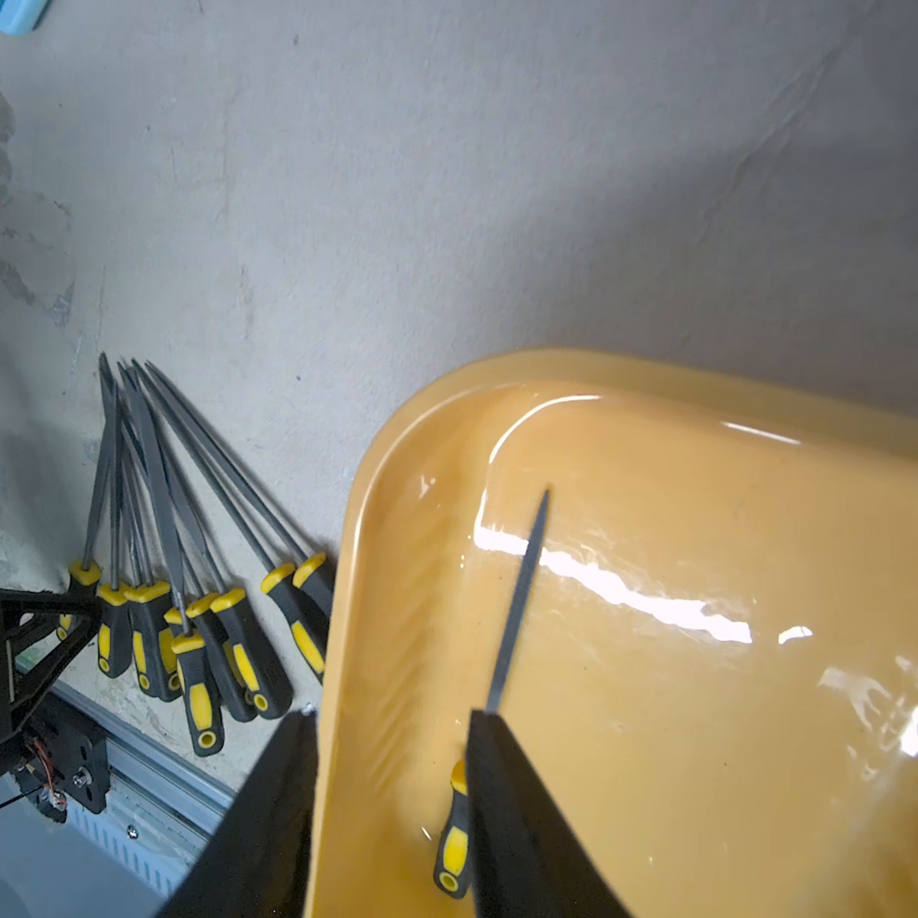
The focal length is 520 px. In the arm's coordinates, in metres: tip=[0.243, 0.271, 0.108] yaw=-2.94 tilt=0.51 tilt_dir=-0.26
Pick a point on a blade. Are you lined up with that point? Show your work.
Blade: at (539, 524)
Going straight down, the gripper lands at: (518, 550)
Offset right in the image ≈ 0.007 m
Offset up in the image ≈ 0.011 m
Image right, in the arm's axes = (cos(yaw), sin(yaw)) = (cos(-2.94), sin(-2.94)) = (-0.980, -0.200)
Image up, in the arm's axes = (-sin(yaw), cos(yaw)) = (0.200, -0.980)
Move = offset right × image right + offset up × image up = 0.007 × (-0.980, -0.200) + 0.011 × (0.200, -0.980) = (-0.005, -0.012) m
Goal = tip + move = (0.243, 0.271) + (-0.005, -0.012) = (0.238, 0.259) m
Length of the move = √((-0.005)² + (-0.012)²) = 0.013 m
Lined up (within 0.02 m)? 0.013 < 0.02, so yes
